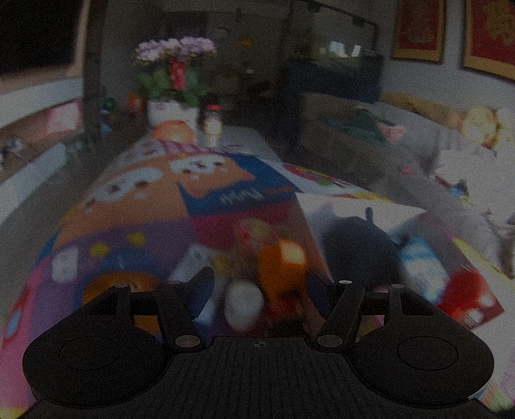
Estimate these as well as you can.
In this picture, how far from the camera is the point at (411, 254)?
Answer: The point at (411, 254) sits about 22.4 cm away.
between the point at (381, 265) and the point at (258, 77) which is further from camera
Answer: The point at (258, 77).
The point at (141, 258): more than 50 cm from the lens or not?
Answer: No.
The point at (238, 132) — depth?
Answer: Its depth is about 122.6 cm.
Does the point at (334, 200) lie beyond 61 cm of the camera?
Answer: No.
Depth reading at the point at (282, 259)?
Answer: I'd say 17.4 cm.
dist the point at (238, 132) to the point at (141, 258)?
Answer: About 110.5 cm.
